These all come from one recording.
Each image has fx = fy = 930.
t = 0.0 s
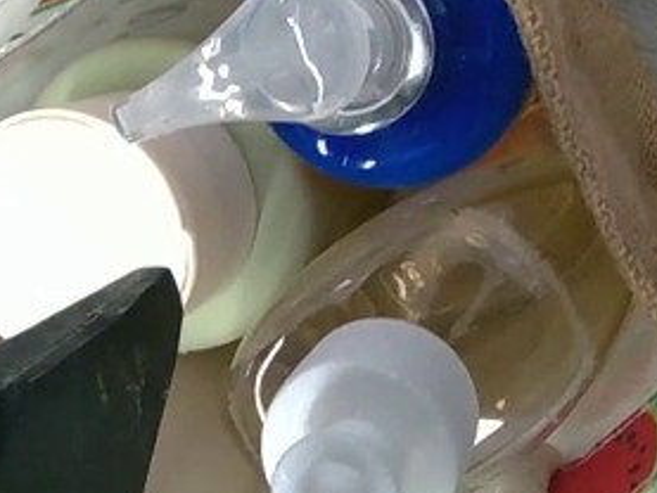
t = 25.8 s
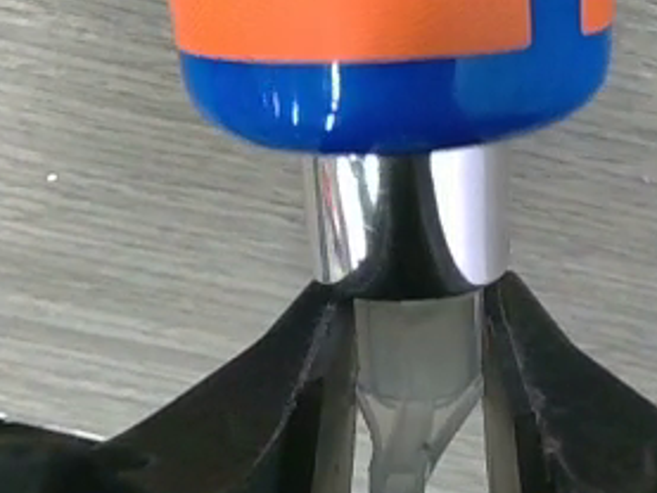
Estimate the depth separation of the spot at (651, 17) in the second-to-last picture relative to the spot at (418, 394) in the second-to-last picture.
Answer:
13.8 centimetres.
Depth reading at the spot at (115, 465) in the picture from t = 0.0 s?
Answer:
13.1 centimetres.
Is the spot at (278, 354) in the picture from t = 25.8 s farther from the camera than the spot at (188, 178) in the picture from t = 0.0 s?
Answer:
No.
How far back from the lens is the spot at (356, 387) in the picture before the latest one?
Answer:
13.5 centimetres.
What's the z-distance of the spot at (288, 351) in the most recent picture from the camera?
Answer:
11.0 centimetres.
